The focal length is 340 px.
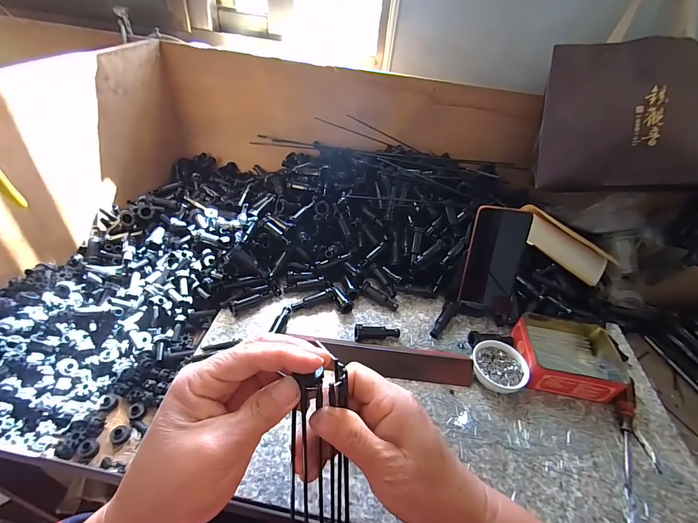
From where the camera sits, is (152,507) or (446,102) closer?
(152,507)

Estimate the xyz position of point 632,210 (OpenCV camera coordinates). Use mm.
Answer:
(534, -97, 633)

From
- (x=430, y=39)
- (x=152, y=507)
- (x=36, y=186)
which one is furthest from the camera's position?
(x=430, y=39)

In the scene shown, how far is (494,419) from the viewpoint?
0.426 meters

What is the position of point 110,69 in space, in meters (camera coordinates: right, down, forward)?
(-0.385, -0.311, 0.544)

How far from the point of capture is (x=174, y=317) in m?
0.489

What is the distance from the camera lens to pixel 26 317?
41.7cm

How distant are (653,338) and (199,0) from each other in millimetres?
1086

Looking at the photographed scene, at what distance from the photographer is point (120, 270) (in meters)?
0.500

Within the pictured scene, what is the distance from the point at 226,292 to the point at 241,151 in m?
0.382

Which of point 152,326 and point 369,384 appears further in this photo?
point 152,326

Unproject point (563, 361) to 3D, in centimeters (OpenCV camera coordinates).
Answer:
(30.7, 14.4, 48.2)

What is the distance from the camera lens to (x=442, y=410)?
42.7 centimetres

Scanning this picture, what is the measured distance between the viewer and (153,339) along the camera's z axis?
464mm

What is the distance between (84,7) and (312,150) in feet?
2.371

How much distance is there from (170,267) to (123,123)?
287 millimetres

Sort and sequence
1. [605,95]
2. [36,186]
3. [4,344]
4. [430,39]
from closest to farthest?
[4,344]
[36,186]
[605,95]
[430,39]

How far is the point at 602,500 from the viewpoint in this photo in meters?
0.369

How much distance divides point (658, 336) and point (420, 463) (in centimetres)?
62.7

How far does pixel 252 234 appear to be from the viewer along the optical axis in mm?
563

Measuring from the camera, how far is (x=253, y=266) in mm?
520

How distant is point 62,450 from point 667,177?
2.863ft
